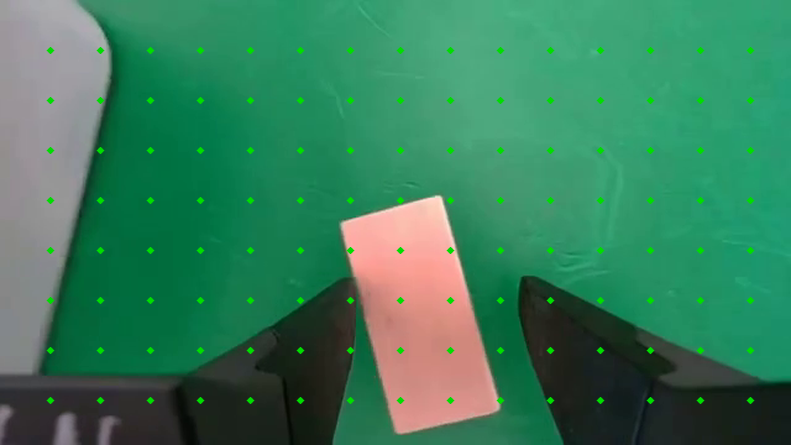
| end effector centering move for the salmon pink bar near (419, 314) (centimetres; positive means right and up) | (-0.4, -0.6) |
